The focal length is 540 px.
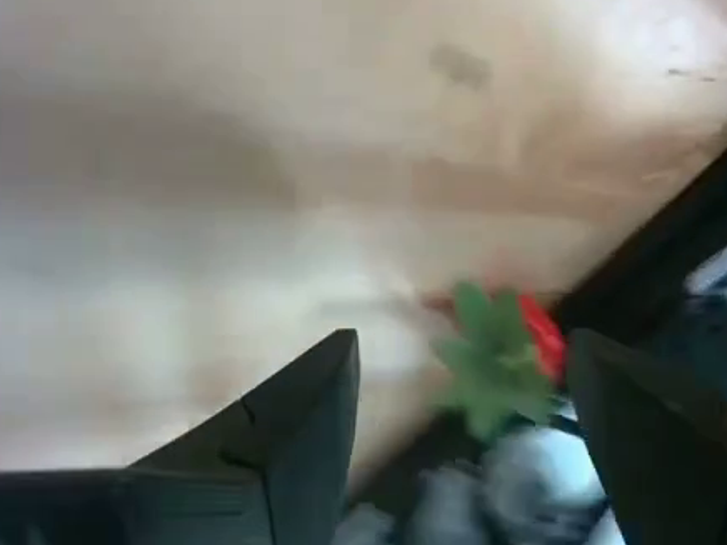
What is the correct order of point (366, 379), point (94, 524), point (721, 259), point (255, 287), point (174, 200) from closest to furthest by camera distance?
point (94, 524), point (174, 200), point (255, 287), point (721, 259), point (366, 379)

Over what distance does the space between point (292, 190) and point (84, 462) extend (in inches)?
4.16

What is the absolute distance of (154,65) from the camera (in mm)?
68

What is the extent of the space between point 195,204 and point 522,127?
0.196ft

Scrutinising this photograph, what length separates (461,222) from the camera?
0.121 metres

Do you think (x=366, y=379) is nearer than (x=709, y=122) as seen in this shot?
No

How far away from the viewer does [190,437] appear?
0.066 meters

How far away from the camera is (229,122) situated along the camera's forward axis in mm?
78

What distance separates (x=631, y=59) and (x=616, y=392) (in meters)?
0.060

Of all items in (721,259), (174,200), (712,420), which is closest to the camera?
(712,420)

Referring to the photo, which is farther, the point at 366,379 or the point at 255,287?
the point at 366,379

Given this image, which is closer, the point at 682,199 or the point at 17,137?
the point at 17,137

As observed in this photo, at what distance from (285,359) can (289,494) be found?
8.5 cm

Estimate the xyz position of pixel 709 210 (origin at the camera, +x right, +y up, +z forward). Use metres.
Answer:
(0.097, 0.017, 0.143)

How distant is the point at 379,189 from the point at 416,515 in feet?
0.651

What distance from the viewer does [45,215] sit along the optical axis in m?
0.081

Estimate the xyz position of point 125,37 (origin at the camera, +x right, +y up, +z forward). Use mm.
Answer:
(-26, 26, 64)

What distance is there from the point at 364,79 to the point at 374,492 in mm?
244

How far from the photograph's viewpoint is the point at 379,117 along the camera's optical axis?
0.086 m

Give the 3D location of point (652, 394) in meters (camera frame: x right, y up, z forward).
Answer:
(0.042, -0.018, 0.075)

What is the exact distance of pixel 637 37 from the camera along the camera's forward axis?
9.0cm

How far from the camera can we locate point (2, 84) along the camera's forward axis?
6.4 cm

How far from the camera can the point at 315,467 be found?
0.240 feet
